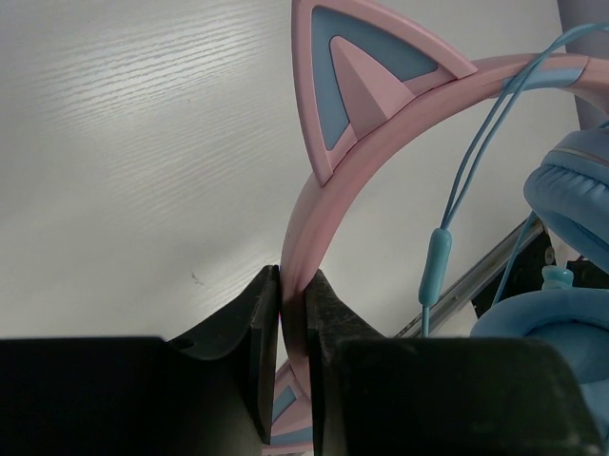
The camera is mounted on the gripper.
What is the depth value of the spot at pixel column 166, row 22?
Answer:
It's 0.289 m away.
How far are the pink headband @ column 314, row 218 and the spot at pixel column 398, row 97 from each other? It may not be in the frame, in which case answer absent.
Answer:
~0.042 m
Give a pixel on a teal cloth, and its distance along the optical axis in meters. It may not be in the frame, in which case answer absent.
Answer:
absent
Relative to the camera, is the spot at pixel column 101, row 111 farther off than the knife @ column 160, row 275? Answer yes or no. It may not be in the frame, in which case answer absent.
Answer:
absent
